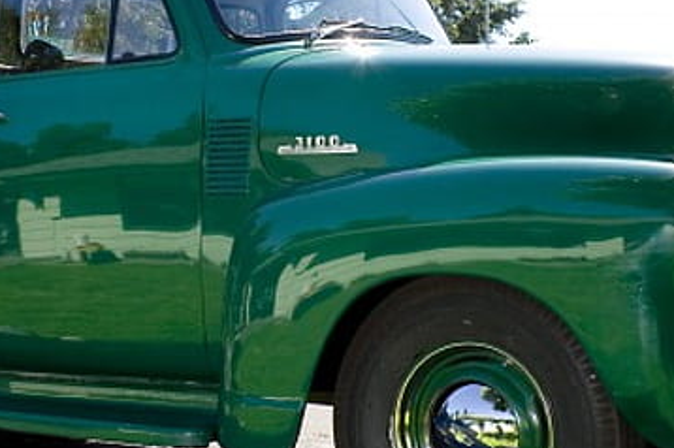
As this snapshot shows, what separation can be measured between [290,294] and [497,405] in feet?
2.16

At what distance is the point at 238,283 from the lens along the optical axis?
3.96 meters

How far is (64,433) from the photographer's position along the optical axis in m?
4.24

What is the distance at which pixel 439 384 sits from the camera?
3.70 meters

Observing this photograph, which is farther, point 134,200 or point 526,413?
point 134,200

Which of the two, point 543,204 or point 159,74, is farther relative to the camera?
point 159,74

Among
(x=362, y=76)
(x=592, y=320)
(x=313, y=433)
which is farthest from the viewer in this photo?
(x=313, y=433)

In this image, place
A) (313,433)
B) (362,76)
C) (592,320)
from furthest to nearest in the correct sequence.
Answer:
1. (313,433)
2. (362,76)
3. (592,320)

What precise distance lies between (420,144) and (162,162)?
90 cm

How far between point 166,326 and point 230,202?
0.47 metres

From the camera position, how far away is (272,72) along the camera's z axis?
4262 mm

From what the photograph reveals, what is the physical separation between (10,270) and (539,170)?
2.07m

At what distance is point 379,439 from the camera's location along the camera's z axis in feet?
12.3

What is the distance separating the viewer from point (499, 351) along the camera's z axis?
3.59 m

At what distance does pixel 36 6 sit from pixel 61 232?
0.89 meters

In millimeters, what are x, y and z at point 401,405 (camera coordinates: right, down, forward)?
(178, 498, 3729)

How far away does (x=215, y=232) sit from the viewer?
13.9 feet

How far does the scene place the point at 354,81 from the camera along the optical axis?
412 cm

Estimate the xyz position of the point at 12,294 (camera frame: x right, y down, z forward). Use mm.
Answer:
(-1136, 247, 4725)

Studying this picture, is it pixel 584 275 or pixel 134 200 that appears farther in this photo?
pixel 134 200

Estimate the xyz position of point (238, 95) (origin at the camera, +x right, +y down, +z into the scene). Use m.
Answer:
(-0.31, -0.40, 4.27)

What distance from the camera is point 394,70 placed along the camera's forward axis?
4.09 metres

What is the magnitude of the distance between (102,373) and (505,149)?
1625mm
